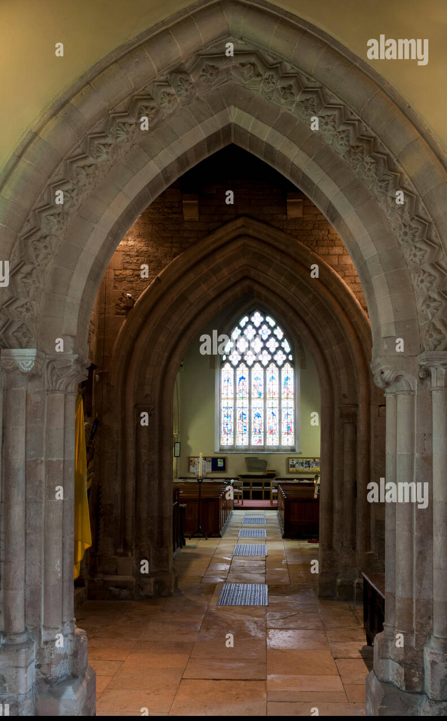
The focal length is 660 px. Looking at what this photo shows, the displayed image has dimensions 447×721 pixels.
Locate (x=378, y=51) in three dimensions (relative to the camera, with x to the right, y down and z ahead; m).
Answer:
(0.93, -1.86, 4.00)

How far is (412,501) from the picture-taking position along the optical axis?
4083 millimetres

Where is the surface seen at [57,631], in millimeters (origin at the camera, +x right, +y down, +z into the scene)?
(-1035, 1688, 4083)

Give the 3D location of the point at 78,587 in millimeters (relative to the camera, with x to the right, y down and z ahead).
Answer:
(-1705, 2662, 7706)

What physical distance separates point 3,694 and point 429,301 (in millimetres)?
3417

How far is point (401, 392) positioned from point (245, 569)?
6.03 meters

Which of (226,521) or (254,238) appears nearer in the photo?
(254,238)

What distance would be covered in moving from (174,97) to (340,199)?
1298 millimetres

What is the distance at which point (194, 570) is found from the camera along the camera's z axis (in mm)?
9429

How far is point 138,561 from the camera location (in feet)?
26.6

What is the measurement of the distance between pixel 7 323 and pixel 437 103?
289cm

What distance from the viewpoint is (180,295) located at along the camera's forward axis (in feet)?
27.7

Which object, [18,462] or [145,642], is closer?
[18,462]

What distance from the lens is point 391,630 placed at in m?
4.10

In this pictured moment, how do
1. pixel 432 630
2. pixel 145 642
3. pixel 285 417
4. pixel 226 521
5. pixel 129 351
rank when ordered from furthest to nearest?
pixel 285 417 → pixel 226 521 → pixel 129 351 → pixel 145 642 → pixel 432 630

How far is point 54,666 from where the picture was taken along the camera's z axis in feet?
13.2

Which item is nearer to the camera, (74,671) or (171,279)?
(74,671)

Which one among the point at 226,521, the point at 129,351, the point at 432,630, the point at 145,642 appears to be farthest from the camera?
the point at 226,521

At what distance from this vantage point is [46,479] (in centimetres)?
419

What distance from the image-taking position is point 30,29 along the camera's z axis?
4060 mm

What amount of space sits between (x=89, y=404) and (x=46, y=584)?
377 centimetres

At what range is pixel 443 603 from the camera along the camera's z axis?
12.6 ft
